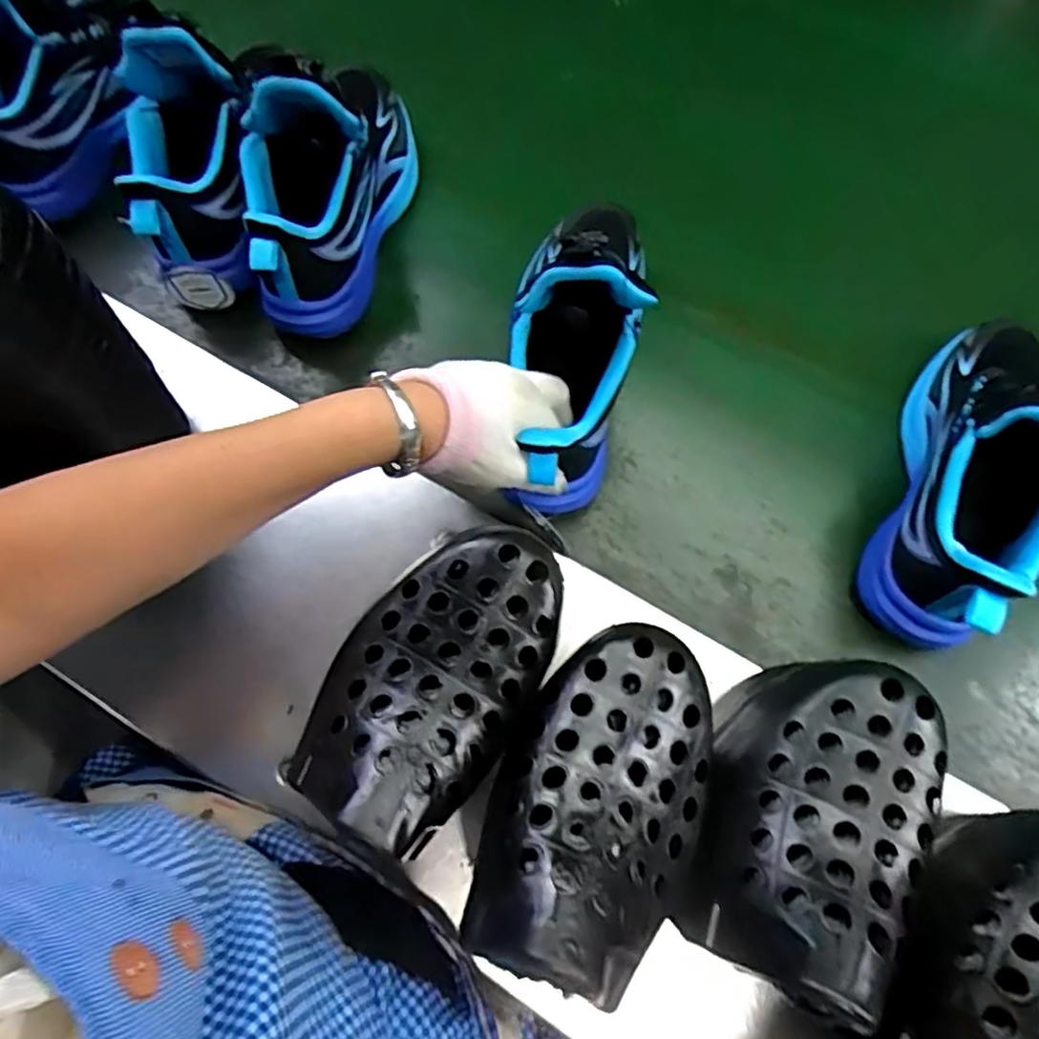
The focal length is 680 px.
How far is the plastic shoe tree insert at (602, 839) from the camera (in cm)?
26.6
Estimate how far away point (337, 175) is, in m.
0.459
